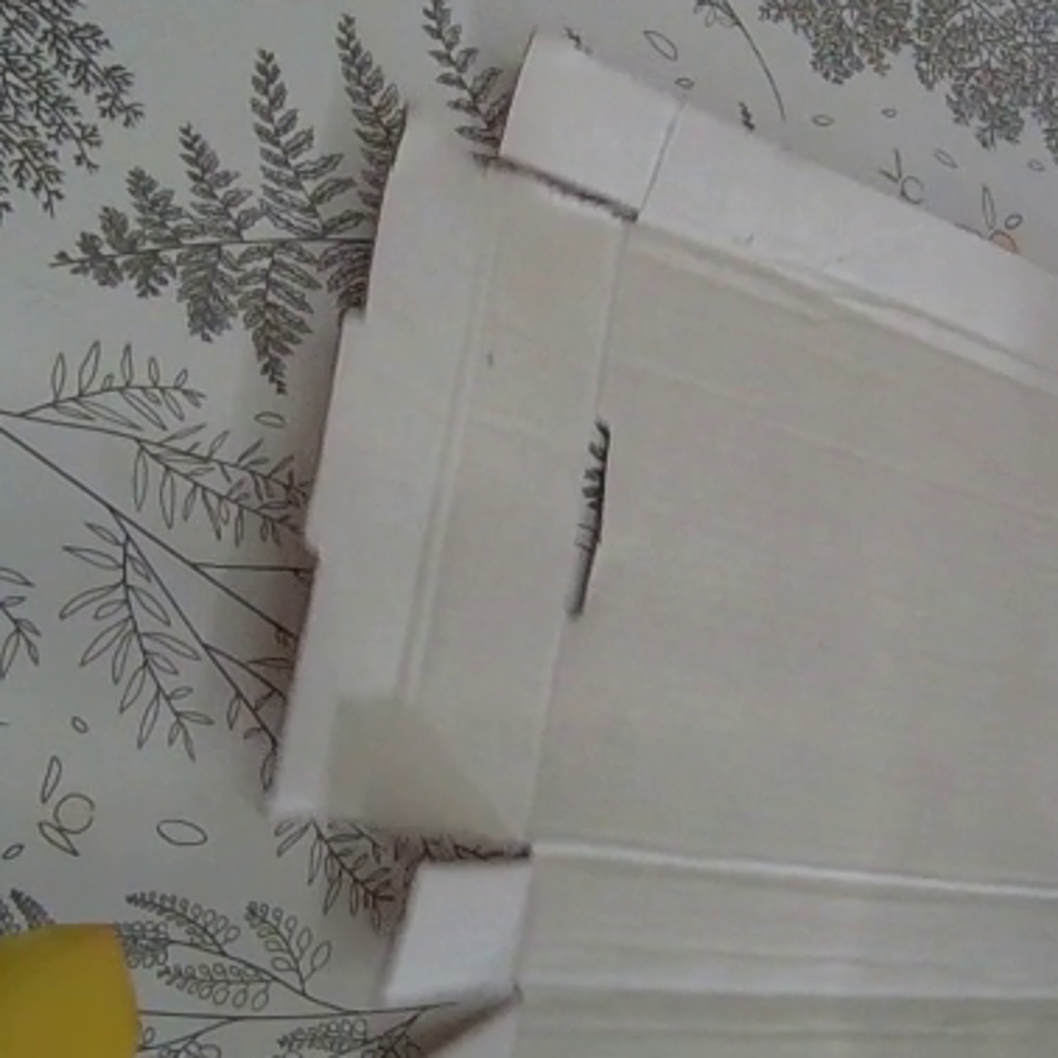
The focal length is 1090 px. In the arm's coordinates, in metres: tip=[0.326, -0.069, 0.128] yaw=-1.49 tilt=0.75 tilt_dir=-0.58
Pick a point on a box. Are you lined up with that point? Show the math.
Box: pixel (866, 650)
Spot straight below the gripper: (349, 833)
Error right in the image ≈ 0.117 m
Error up in the image ≈ 0.033 m
Image right, in the arm's axes = (cos(yaw), sin(yaw)) = (cos(-1.49), sin(-1.49)) = (0.081, -0.997)
Image up, in the arm's axes = (-sin(yaw), cos(yaw)) = (0.997, 0.081)
Move = error right · image right + error up · image up = 0.117 · (0.081, -0.997) + 0.033 · (0.997, 0.081) = (0.042, -0.114) m
Goal = tip + move = (0.326, -0.069) + (0.042, -0.114) = (0.368, -0.183) m
Length of the move = √(0.042² + (-0.114)²) = 0.121 m
Lined up (within 0.02 m)? 0.121 ≥ 0.02, so no
